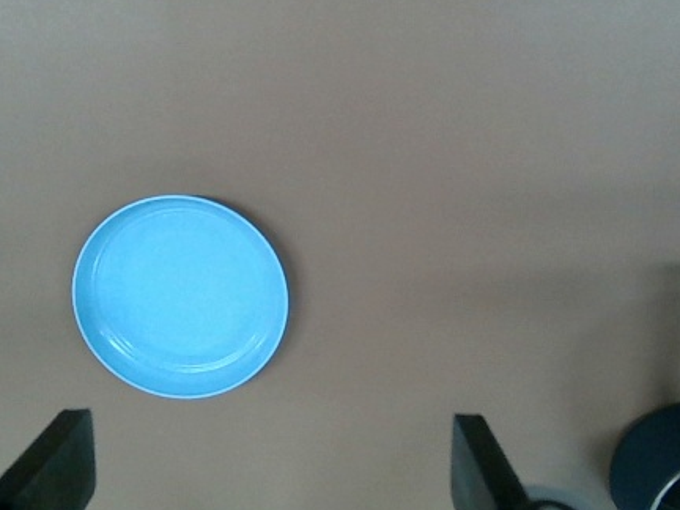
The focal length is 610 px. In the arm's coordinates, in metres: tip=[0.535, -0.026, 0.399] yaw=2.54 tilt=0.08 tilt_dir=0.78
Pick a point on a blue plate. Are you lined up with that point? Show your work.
Blue plate: pixel (180, 284)
Going straight down, the gripper lands at: (308, 187)
Gap right in the picture ~ -0.123 m
Gap up in the picture ~ -0.092 m
Picture right, in the arm's axes = (cos(yaw), sin(yaw)) = (cos(2.54), sin(2.54)) = (-0.824, 0.566)
Picture up, in the arm's axes = (-sin(yaw), cos(yaw)) = (-0.566, -0.824)
Move = gap right * picture right + gap up * picture up = -0.123 * (-0.824, 0.566) + (-0.092) * (-0.566, -0.824) = (0.153, 0.006) m
New position = tip + move = (0.535, -0.026) + (0.153, 0.006) = (0.688, -0.020) m
Length of the move = sqrt(0.153**2 + 0.006**2) = 0.153 m
Lined up (within 0.02 m)? 0.153 >= 0.02, so no
